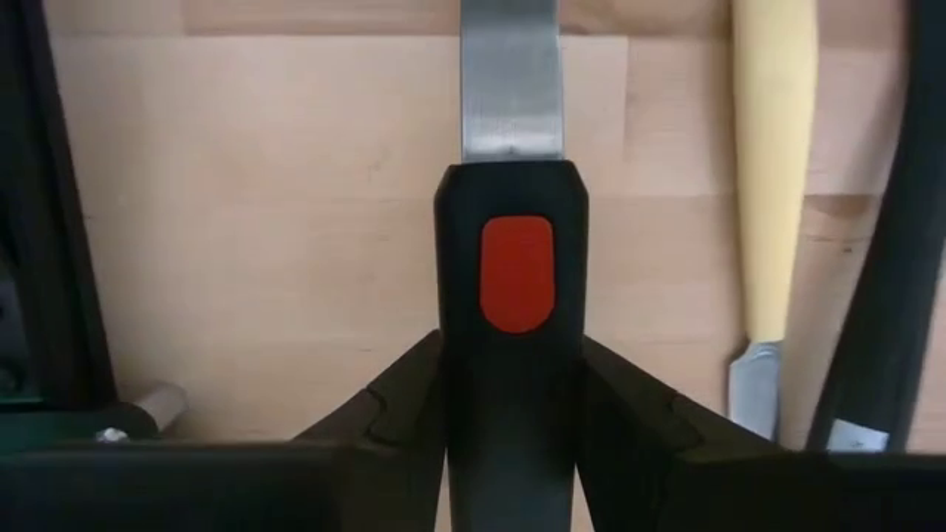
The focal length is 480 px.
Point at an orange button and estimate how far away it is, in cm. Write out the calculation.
Pixel: (518, 259)
Edge pixels: (517, 216), (517, 333)
Size in the image = 333 - 216 = 117 px
Real size ≈ 2.0 cm
Distance = focal length × real size / size in the image = 480 × 2.0 / 117 = 8.2 cm
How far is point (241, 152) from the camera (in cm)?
14.3
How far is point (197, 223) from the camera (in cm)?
14.6
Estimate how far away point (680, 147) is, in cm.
14.8
